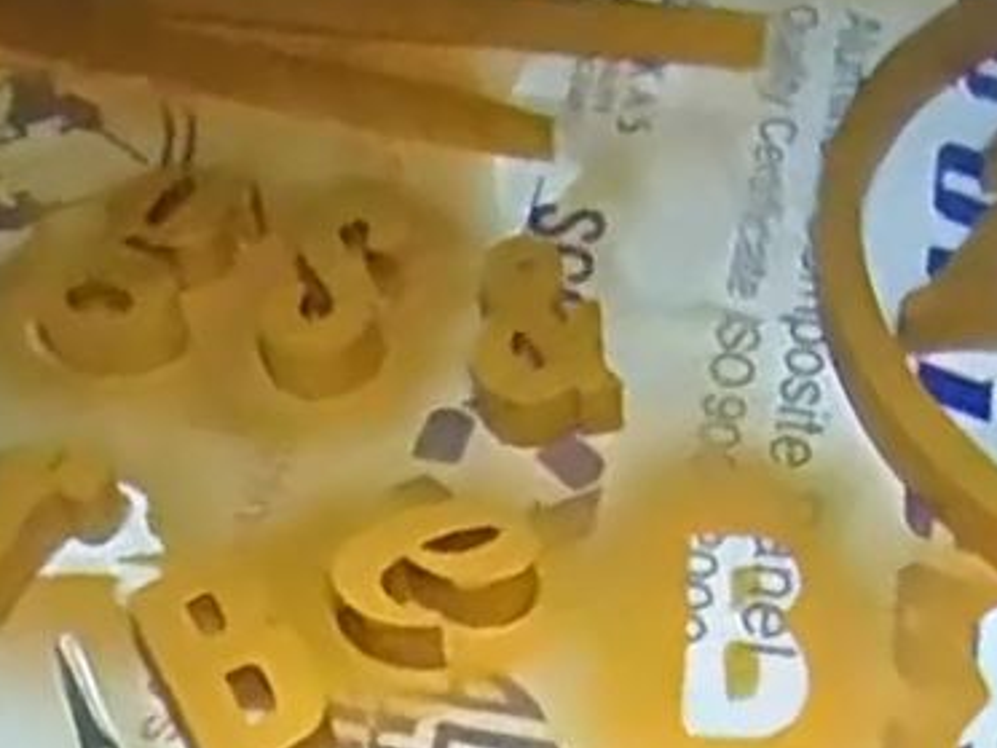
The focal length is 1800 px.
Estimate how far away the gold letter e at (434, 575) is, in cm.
85.6
